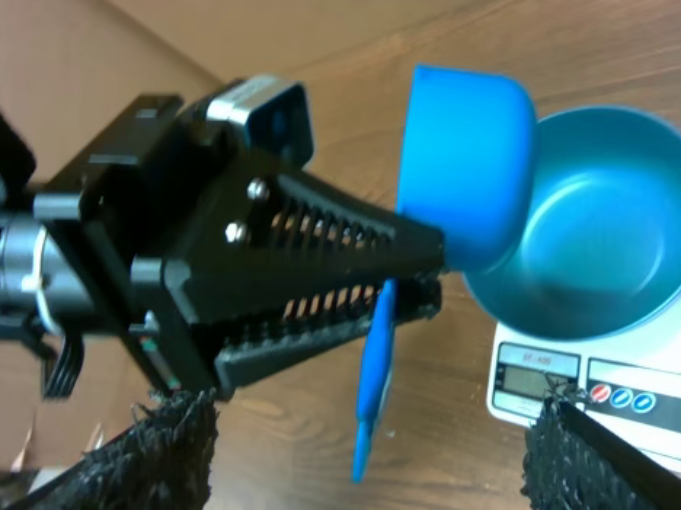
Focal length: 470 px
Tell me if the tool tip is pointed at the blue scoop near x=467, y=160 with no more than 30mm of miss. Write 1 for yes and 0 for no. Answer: 0
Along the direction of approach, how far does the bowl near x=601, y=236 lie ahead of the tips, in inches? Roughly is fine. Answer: about 10in
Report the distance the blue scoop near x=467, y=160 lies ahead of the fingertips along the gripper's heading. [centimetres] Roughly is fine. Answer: about 9cm
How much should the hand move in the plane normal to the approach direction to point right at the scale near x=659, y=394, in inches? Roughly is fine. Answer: right by 8in, then down by 6in
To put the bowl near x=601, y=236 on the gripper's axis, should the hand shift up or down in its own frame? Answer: down
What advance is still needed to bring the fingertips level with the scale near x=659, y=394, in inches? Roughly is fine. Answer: about 7in
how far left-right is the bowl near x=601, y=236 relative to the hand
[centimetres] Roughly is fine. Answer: right by 17cm
